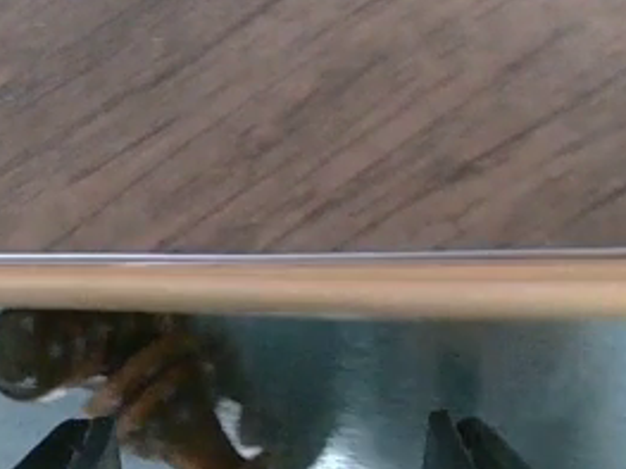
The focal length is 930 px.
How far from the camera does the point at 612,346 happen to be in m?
0.12

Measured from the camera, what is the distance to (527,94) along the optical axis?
120 millimetres

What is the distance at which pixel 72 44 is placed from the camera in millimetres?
130

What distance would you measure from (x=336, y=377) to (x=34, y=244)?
46 mm

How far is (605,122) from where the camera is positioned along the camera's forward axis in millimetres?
118

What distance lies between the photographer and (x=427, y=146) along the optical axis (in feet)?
0.40

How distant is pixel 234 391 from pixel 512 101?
52mm

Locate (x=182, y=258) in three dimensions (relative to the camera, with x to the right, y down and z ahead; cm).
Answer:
(-1.8, 0.3, 12.7)

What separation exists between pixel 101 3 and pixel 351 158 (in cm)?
4.2

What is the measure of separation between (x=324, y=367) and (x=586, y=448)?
33 mm

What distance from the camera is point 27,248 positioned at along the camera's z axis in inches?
5.13

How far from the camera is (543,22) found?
12.0 centimetres

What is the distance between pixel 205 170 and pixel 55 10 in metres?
0.03

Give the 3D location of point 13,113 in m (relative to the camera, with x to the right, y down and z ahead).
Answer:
(-0.043, -0.018, 0.131)

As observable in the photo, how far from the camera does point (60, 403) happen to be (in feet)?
0.41

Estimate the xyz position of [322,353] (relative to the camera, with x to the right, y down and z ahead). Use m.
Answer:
(0.001, 0.015, 0.120)

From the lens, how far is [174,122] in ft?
0.42
